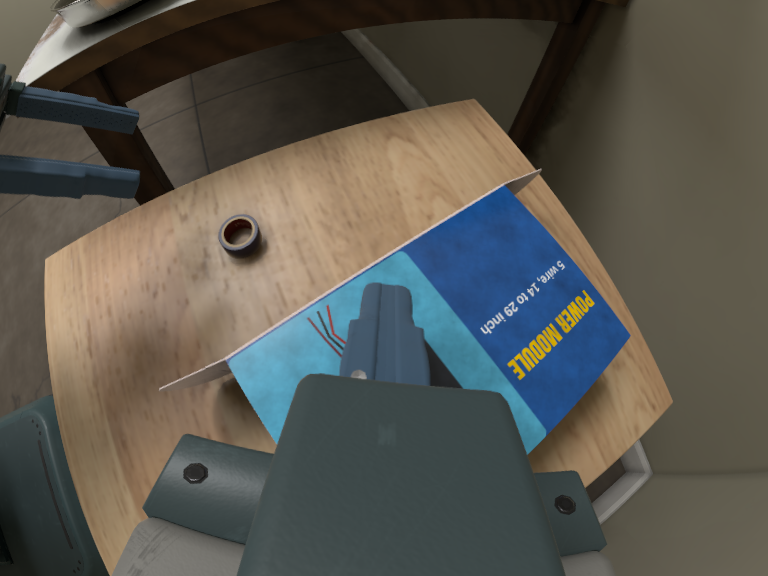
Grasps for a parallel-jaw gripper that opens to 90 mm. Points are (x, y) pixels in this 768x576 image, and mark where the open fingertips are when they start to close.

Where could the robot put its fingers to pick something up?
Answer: [[213, 255], [270, 223]]

